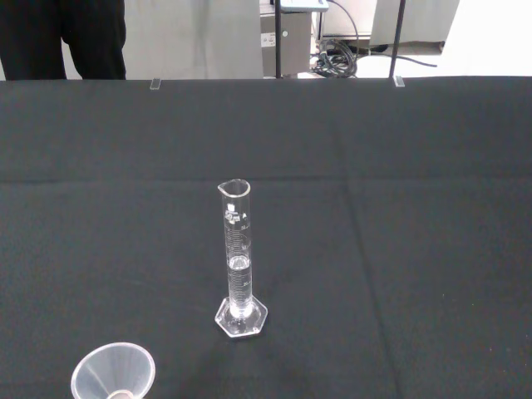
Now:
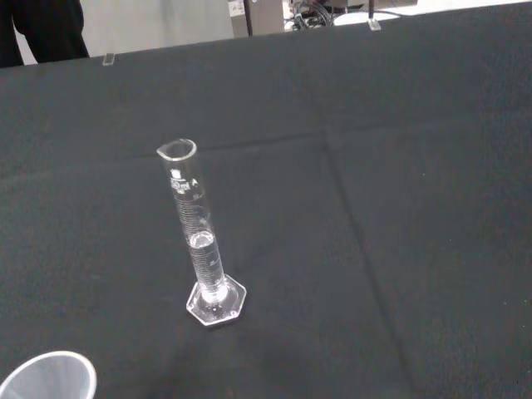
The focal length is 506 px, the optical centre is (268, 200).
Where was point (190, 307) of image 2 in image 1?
[218, 320]
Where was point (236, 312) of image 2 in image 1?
[258, 328]
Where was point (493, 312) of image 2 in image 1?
[479, 356]
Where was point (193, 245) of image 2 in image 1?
[231, 266]
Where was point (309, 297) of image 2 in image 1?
[322, 323]
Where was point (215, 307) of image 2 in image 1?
[240, 322]
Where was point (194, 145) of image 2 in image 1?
[248, 186]
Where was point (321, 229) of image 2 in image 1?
[336, 264]
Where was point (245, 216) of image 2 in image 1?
[271, 244]
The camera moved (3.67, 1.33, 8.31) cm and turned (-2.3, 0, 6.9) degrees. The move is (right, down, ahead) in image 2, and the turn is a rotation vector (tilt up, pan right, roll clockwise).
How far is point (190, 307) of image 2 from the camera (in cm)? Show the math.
Match in image 1: (218, 320)
Lens distortion: small
Corrected for the turn = (218, 320) rotated by (2.3, 0, -6.9) degrees = (232, 304)
Disparity in x = 232 - 190 = 42 px
Pixels from centre = 232 - 268 = -36 px
Depth = (focal length × move right - pixels from centre × move ahead) / disparity = (506 × 3.67 - (-36) × 8.31) / 42 = (1857.02 - (-299.16)) / 42 = 2156.18 / 42 = 51.3 cm
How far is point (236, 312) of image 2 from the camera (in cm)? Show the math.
Match in image 1: (258, 328)
Lens distortion: small
Corrected for the turn = (258, 328) rotated by (2.3, 0, -6.9) degrees = (272, 307)
Disparity in x = 272 - 236 = 36 px
Pixels from centre = 272 - 268 = 4 px
Depth = (focal length × move right - pixels from centre × move ahead) / disparity = (506 × 3.67 - 4 × 8.31) / 36 = (1857.02 - 33.24) / 36 = 1823.78 / 36 = 50.7 cm
